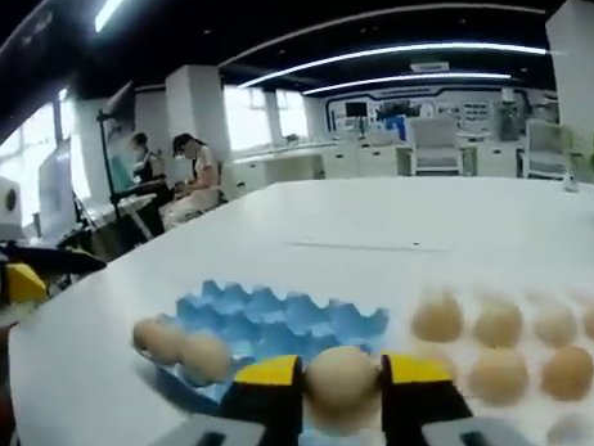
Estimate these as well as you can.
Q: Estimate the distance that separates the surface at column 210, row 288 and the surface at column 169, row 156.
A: 4.97 meters
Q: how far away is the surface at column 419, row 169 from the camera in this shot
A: 2.25 meters
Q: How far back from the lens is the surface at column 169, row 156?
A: 4.54 meters
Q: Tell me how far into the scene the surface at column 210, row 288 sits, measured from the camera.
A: 0.34 meters
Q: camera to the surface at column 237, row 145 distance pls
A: 5.52 meters
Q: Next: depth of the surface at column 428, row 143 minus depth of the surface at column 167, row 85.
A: -1.72 meters
